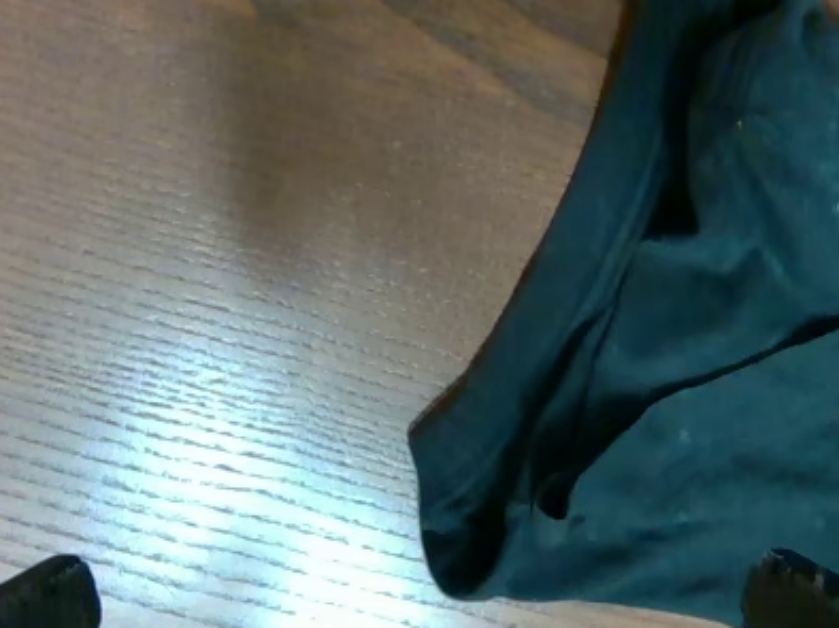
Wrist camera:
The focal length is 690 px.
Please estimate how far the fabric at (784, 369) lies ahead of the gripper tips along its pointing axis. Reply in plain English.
In the gripper's forward direction, the gap from the tips to the fabric at (784, 369) measures 5.1 in.

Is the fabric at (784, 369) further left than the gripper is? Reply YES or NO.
NO

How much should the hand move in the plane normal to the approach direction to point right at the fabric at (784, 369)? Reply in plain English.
Aligning the claw with the fabric at (784, 369) in the gripper frame takes 4.7 in right and 1.3 in down.

